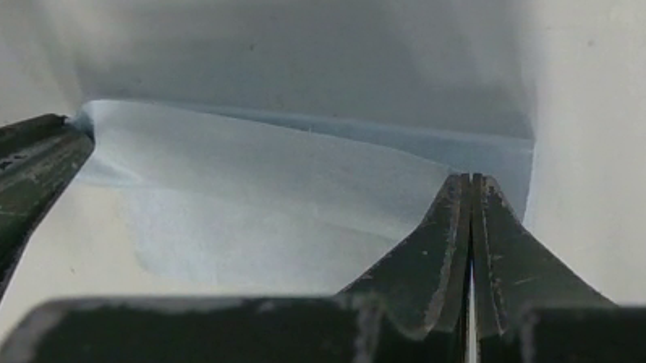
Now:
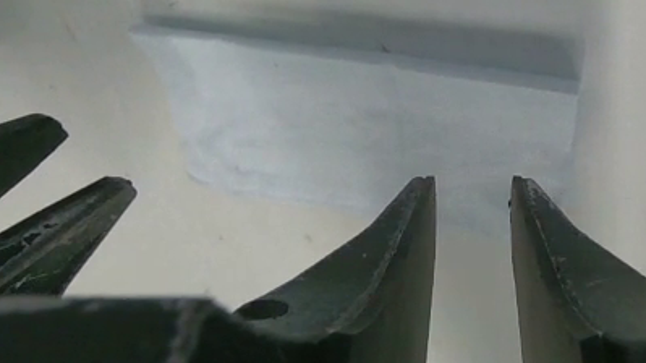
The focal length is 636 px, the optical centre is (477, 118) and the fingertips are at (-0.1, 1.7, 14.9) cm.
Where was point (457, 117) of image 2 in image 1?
[418, 181]
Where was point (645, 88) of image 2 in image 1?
[597, 141]
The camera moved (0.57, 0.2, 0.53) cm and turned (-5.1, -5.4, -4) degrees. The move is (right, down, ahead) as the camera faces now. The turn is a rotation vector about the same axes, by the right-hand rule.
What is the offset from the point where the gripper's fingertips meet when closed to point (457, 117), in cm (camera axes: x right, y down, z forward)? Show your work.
Same point in image 1: (418, 181)
Lens distortion: small
With the camera's turn undone = (418, 181) rotated by (5.1, 5.4, 4) degrees = (476, 122)
Shift in x = 476 − 457 = 19 px
Pixels from centre = 476 − 477 = -1 px
Depth = (focal length × move right − pixels from centre × move ahead) ÷ shift = (636 × 0.57 − (-1) × 0.53) ÷ 19 = (362.52 − (-0.53)) ÷ 19 = 363.05 ÷ 19 = 19.1 cm
Right of the camera = (x − centre x) × depth ÷ focal length = (457 − 477) × 19.1 ÷ 636 = -0.6 cm
Down from the camera = (y − centre y) × depth ÷ focal length = (117 − 118) × 19.1 ÷ 636 = 0.0 cm
From the fingertips = (right, down, depth) − fingertips = (-0.6, 0.0, 19.1) − (-0.1, 1.7, 14.9) = (-0.5, -1.7, 4.2) cm
Between the fingers? no
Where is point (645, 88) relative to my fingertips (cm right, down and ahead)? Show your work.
Same point in image 1: (597, 141)
Lens distortion: small
With the camera's turn undone = (597, 141) rotated by (5.1, 5.4, 4) degrees = (660, 95)
Shift in x = 660 − 645 = 15 px
Pixels from centre = 660 − 477 = 183 px
Depth = (focal length × move right − pixels from centre × move ahead) ÷ shift = (636 × 0.57 − 183 × 0.53) ÷ 15 = (362.52 − 96.99) ÷ 15 = 265.53 ÷ 15 = 17.7 cm
Right of the camera = (x − centre x) × depth ÷ focal length = (645 − 477) × 17.7 ÷ 636 = 4.7 cm
Down from the camera = (y − centre y) × depth ÷ focal length = (88 − 118) × 17.7 ÷ 636 = -0.8 cm
From the fingertips = (right, down, depth) − fingertips = (4.7, -0.8, 17.7) − (-0.1, 1.7, 14.9) = (4.8, -2.5, 2.8) cm
Between the fingers? no
